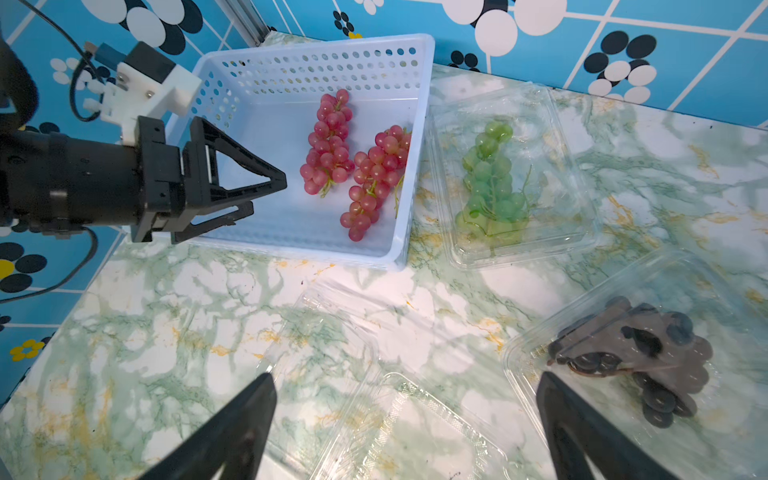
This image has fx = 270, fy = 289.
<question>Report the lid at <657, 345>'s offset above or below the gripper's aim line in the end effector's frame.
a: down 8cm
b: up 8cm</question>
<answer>a</answer>
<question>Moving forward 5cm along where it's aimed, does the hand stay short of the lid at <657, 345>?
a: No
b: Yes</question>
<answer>b</answer>
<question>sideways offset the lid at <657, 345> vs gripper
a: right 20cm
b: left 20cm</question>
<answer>a</answer>
